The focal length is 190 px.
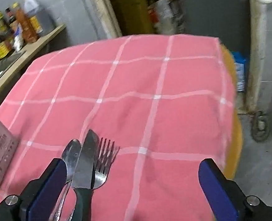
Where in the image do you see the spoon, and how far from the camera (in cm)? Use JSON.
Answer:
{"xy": [70, 158], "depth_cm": 24.3}

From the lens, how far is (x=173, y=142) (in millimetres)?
228

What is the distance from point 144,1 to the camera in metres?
1.514

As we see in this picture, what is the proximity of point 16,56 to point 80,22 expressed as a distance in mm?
362

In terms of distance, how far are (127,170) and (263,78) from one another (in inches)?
37.57

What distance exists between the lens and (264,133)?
0.895 metres

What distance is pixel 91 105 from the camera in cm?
32.1

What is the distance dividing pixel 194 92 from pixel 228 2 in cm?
101.1

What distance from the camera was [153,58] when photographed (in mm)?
364

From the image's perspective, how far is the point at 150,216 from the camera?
0.170m

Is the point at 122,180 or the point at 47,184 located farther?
the point at 122,180

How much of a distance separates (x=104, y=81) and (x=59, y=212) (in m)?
0.246

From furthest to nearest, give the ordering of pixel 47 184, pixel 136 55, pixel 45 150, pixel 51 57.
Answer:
pixel 51 57, pixel 136 55, pixel 45 150, pixel 47 184

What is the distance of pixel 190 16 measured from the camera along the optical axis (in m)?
1.056

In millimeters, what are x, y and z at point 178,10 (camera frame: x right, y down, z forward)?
(392, -914, 1556)

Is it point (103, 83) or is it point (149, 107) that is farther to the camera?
point (103, 83)

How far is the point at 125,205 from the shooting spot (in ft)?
0.609

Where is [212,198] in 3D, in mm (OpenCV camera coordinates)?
(40, 46, 87)
